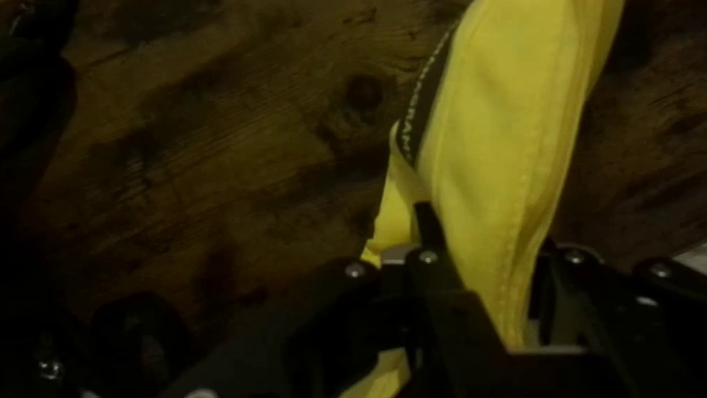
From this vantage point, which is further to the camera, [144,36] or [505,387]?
[144,36]

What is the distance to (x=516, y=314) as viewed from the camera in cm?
15.4

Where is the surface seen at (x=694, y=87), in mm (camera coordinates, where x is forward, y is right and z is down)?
(369, 256, -84)

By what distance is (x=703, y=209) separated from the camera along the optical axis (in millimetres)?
401

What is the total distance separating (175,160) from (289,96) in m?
0.087

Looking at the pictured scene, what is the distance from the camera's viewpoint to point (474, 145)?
150mm

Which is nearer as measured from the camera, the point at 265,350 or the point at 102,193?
the point at 265,350

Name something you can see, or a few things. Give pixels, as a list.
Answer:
- dark label (426, 101)

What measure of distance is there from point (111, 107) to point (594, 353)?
32.5 cm

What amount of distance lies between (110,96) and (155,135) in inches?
1.41

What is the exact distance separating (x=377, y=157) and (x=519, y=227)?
0.219 m

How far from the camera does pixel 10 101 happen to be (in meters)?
0.327

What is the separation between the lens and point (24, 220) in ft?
1.145

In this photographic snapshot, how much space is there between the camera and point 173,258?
0.366m

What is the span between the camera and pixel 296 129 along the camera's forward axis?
34.9cm

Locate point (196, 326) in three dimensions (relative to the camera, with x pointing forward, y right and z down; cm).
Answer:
(38.2, -11.5, 9.3)

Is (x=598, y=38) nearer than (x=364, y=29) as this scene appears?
Yes

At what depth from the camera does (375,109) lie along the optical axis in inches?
13.77
